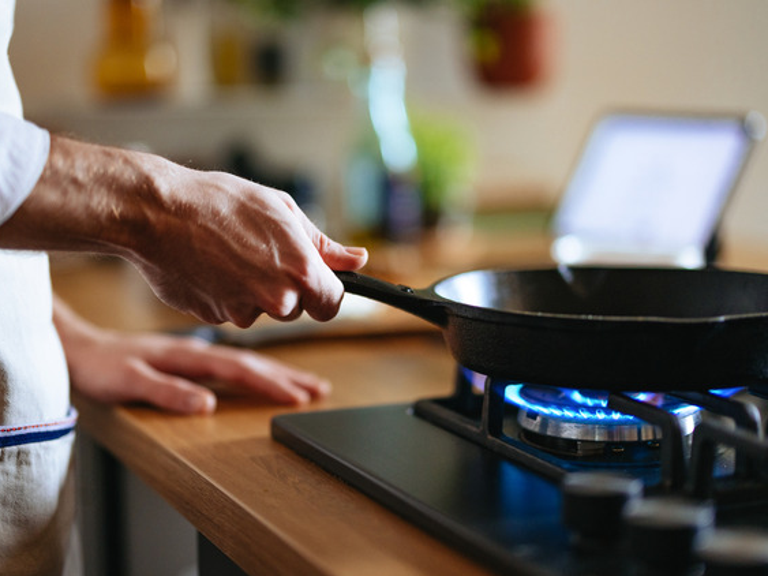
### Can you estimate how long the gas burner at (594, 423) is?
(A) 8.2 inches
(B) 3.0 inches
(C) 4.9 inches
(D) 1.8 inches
C

